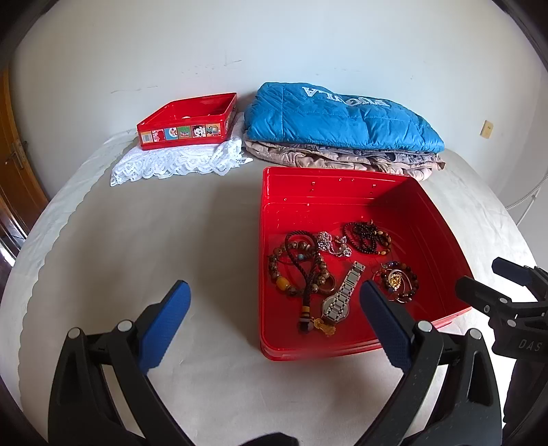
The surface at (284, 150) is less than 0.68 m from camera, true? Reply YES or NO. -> YES
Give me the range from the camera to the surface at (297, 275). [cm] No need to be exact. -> about 25 cm
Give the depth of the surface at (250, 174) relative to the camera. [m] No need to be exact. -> about 0.38 m
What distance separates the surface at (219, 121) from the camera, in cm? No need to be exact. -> about 40 cm
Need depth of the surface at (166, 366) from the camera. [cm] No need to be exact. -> about 16 cm
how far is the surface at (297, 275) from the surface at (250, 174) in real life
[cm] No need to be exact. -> about 22 cm
